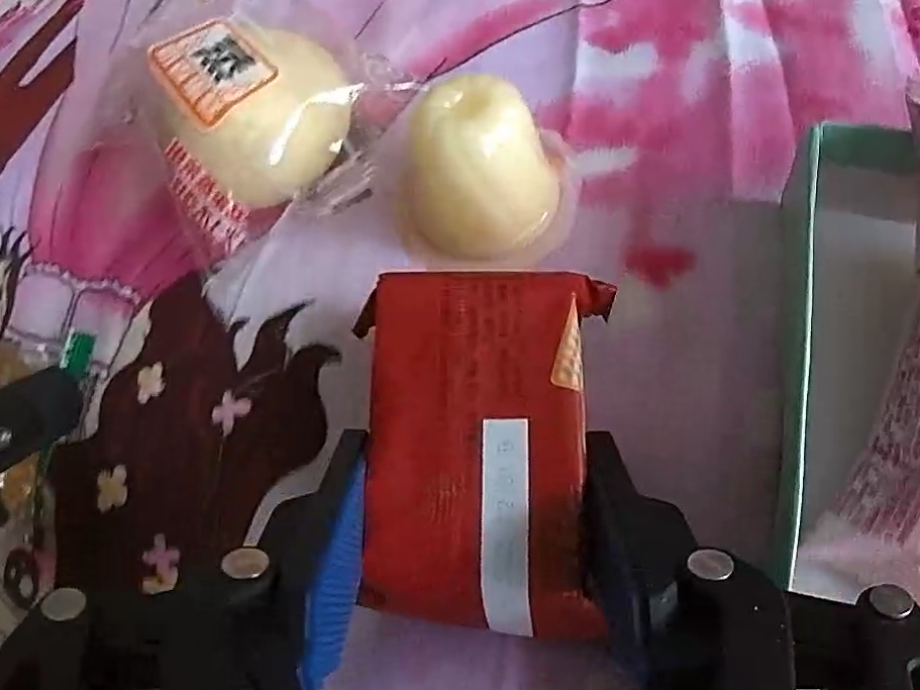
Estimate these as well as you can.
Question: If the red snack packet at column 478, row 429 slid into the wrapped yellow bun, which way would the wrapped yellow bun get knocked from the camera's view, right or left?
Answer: Left

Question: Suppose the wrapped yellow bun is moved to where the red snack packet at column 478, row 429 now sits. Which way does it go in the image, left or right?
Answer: Right

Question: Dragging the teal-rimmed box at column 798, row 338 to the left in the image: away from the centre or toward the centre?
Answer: Toward the centre

